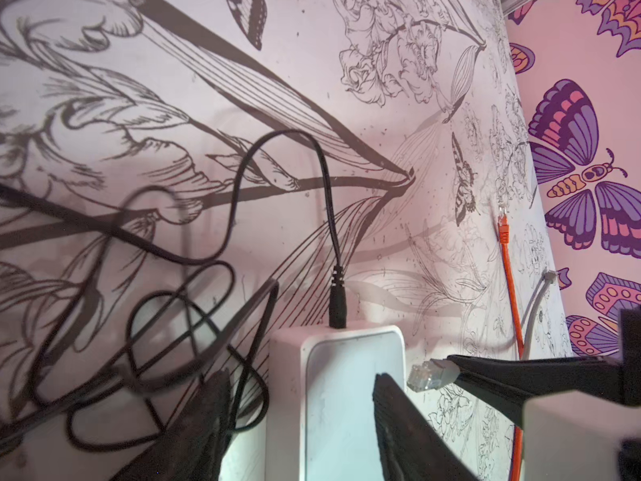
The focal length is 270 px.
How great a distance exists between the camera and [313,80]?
0.15 meters

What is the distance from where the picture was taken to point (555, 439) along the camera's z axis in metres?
0.08

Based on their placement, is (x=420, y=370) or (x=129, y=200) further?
(x=420, y=370)

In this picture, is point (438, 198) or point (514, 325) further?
point (514, 325)

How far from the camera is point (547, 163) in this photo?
564mm

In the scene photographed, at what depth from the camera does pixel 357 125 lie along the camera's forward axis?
0.18m

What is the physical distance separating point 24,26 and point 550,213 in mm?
743

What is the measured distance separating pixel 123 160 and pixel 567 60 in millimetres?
719

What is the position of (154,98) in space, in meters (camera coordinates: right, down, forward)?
(-0.061, -0.049, 0.093)

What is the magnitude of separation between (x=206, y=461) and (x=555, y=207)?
0.71 m

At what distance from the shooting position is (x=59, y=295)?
0.234ft

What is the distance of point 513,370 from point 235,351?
5.77 inches

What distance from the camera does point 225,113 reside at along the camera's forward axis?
112mm

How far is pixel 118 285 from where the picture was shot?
0.08 m

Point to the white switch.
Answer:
(341, 375)

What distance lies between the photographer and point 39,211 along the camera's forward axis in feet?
0.23

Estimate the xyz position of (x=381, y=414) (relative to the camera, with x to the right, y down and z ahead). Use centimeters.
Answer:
(1.9, 5.2, 8.9)

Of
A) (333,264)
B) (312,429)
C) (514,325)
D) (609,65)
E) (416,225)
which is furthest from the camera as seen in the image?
(609,65)
